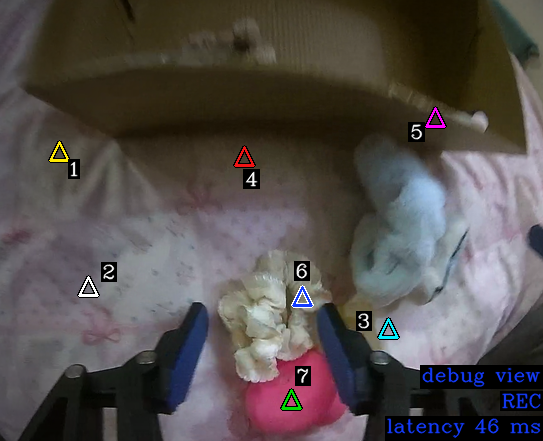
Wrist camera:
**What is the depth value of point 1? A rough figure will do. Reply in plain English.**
It's 0.11 meters away.

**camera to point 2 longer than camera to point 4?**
no

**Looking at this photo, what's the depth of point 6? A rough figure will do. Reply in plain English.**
It's roughly 0.12 meters from the lens.

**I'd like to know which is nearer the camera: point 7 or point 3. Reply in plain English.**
It looks like point 7 is nearer.

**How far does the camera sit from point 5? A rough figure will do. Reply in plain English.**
0.09 meters from the camera.

